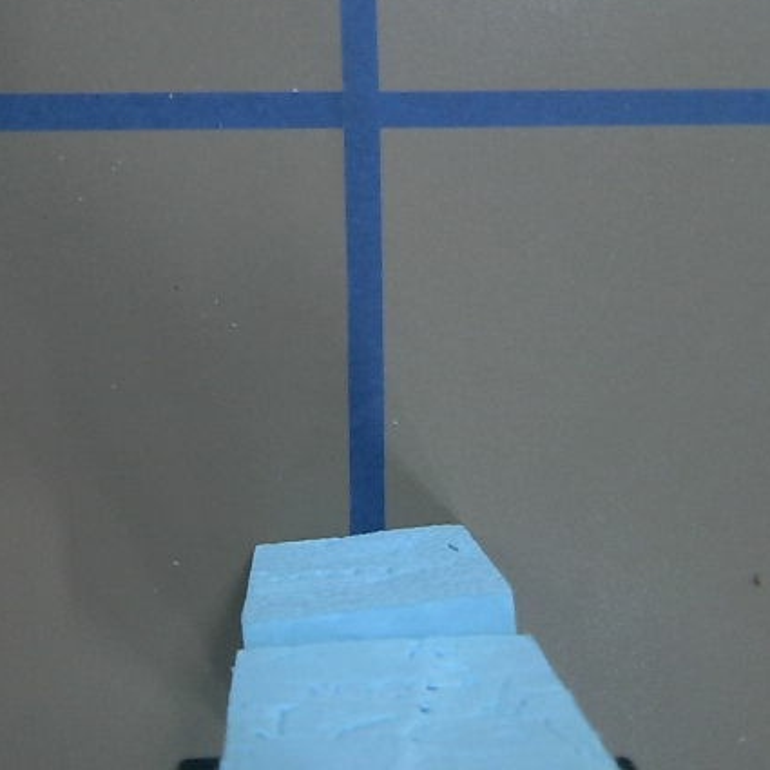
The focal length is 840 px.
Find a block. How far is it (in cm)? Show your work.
Position in the image: (404, 580)
Edges: (249, 591), (504, 579)
Span in pixels = sqrt((504 - 249)**2 + (591 - 579)**2) = 255 px
Actual span ~ 5.9 cm
Depth = focal length * actual span / span in pixels = 840 * 5.9 / 255 = 19.4 cm
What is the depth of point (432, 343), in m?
0.24
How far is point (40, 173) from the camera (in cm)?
22.7
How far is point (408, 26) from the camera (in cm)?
23.2
